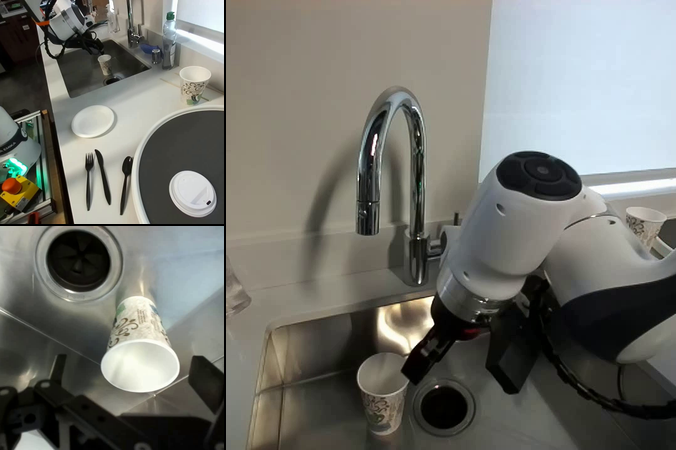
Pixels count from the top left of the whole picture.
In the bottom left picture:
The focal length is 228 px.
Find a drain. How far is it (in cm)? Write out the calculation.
Pixel: (79, 260)
Edge pixels: (46, 261), (110, 261)
Size in pixels = 110 - 46 = 64 px
Physical size ~ 8.9 cm
Depth = focal length * physical size / size in pixels = 228 * 8.9 / 64 = 31.7 cm
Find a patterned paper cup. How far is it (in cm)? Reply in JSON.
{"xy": [137, 329], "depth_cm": 25.7}
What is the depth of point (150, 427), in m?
0.088
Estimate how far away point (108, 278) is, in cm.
32.6
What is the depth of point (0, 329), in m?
0.372
